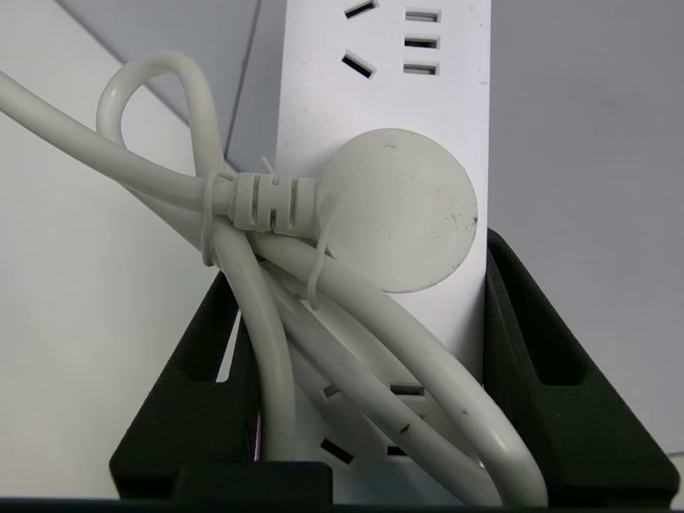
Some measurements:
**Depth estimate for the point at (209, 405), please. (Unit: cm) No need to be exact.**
8 centimeters

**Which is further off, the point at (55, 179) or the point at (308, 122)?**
the point at (55, 179)

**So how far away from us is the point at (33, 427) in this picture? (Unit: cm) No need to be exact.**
29 centimeters

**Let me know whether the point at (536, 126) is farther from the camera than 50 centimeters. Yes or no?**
no

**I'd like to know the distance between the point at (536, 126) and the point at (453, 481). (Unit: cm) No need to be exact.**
21 centimeters

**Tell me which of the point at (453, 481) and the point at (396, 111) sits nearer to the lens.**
the point at (453, 481)

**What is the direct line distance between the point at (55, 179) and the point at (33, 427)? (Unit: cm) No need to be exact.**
20 centimeters

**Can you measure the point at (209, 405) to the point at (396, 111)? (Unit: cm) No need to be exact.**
8 centimeters

